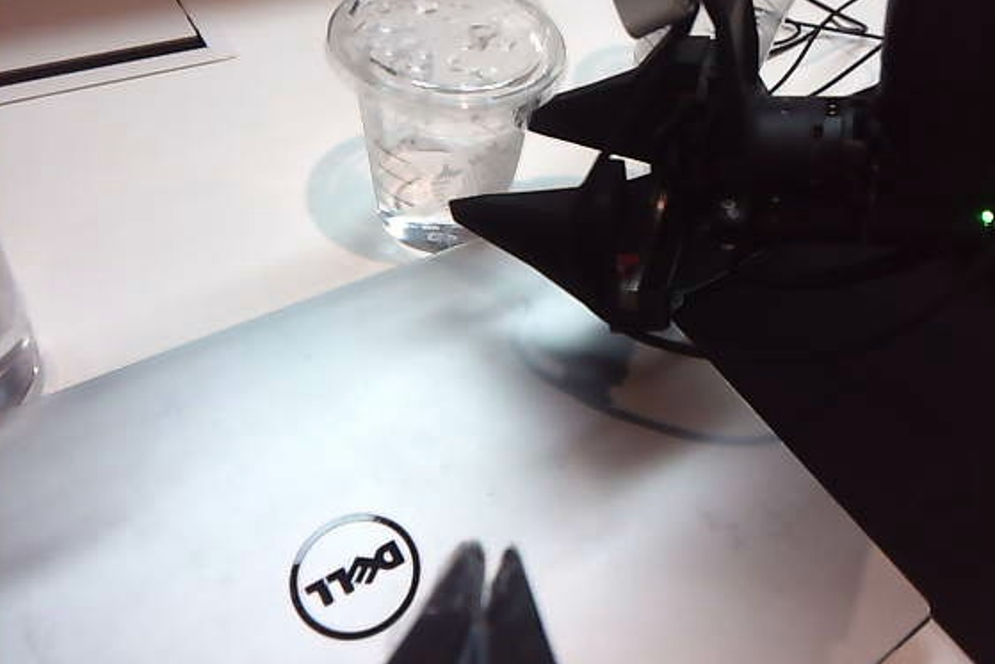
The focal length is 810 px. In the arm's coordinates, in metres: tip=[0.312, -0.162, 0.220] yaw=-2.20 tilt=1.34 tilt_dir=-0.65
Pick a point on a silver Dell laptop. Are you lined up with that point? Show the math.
Silver Dell laptop: pixel (253, 501)
Where the gripper would land if lowered vertically: below the picture
Offset right in the picture ~ -0.082 m
Offset up in the picture ~ 0.100 m
Picture right, in the arm's axes = (cos(yaw), sin(yaw)) = (cos(-2.20), sin(-2.20)) = (-0.589, -0.808)
Picture up, in the arm's axes = (-sin(yaw), cos(yaw)) = (0.808, -0.589)
Move = offset right * picture right + offset up * picture up = -0.082 * (-0.589, -0.808) + 0.100 * (0.808, -0.589) = (0.129, 0.007) m
Goal = tip + move = (0.312, -0.162) + (0.129, 0.007) = (0.441, -0.155) m
Distance to move = sqrt(0.129**2 + 0.007**2) = 0.129 m
Lined up (within 0.02 m)? 0.129 >= 0.02, so no
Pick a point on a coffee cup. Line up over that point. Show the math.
Coffee cup: pixel (444, 111)
Where the gripper would land if lowered vertically: below the picture
Offset right in the picture ~ -0.033 m
Offset up in the picture ~ 0.219 m
Picture right, in the arm's axes = (cos(yaw), sin(yaw)) = (cos(-2.20), sin(-2.20)) = (-0.589, -0.808)
Picture up, in the arm's axes = (-sin(yaw), cos(yaw)) = (0.808, -0.589)
Move = offset right * picture right + offset up * picture up = -0.033 * (-0.589, -0.808) + 0.219 * (0.808, -0.589) = (0.196, -0.102) m
Goal = tip + move = (0.312, -0.162) + (0.196, -0.102) = (0.508, -0.264) m
Distance to move = sqrt(0.196**2 + (-0.102)**2) = 0.221 m
Lined up before the move (within 0.02 m)? 0.221 >= 0.02, so no
